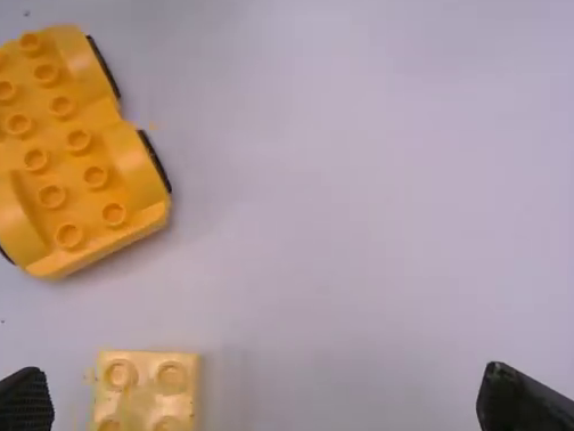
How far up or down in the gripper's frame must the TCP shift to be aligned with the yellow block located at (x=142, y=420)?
Down: 3.8 centimetres
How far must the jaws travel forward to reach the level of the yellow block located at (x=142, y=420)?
Around 2.4 centimetres
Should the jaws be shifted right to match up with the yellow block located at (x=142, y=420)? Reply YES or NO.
NO
